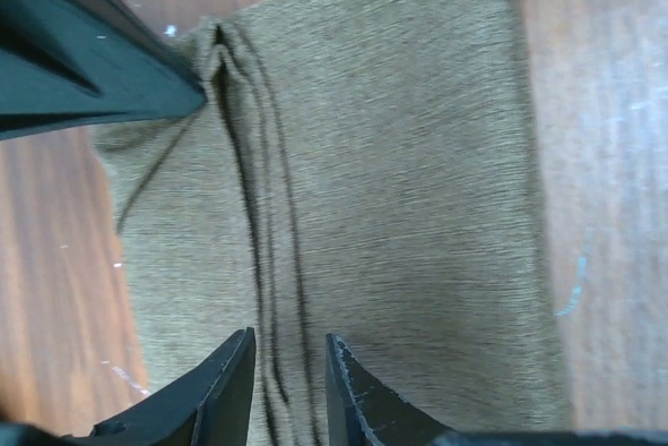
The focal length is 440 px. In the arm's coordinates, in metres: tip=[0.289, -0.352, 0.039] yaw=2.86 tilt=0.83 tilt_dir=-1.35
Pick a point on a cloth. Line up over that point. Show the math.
Cloth: at (349, 193)
Where the gripper would land: (311, 330)
Gap right in the image ≈ 0.014 m
Gap up in the image ≈ 0.050 m
Image right, in the arm's axes = (cos(yaw), sin(yaw)) = (cos(2.86), sin(2.86)) = (-0.961, 0.278)
Image up, in the arm's axes = (-sin(yaw), cos(yaw)) = (-0.278, -0.961)
Move = gap right * image right + gap up * image up = 0.014 * (-0.961, 0.278) + 0.050 * (-0.278, -0.961) = (-0.027, -0.044) m
Target = tip + move = (0.289, -0.352) + (-0.027, -0.044) = (0.262, -0.396) m
Length of the move = sqrt((-0.027)^2 + (-0.044)^2) = 0.052 m
Lined up to begin with (within 0.02 m)? 0.052 >= 0.02, so no
